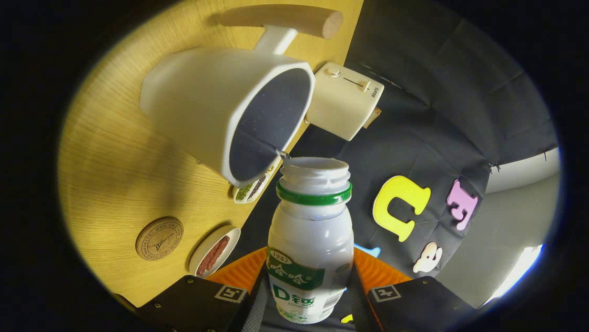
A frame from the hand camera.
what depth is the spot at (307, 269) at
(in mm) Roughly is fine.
Around 77 mm.

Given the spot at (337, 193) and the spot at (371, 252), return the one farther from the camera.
The spot at (371, 252).

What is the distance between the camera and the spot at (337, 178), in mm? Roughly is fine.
Around 81 mm.

